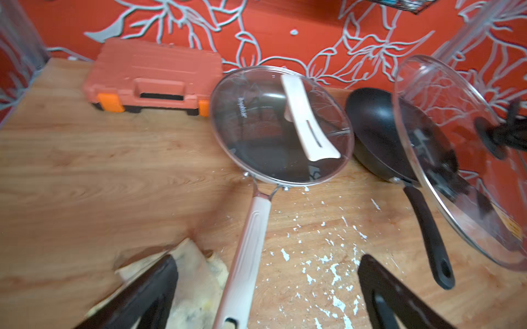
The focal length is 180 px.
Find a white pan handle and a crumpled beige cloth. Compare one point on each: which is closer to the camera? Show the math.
White pan handle: at (251, 236), depth ≈ 22.8 cm
Crumpled beige cloth: at (196, 273), depth ≈ 26.8 cm
Depths: 22.8 < 26.8
Answer: white pan handle
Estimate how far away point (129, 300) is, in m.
0.066
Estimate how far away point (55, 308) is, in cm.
23.0
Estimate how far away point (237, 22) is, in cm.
47.4
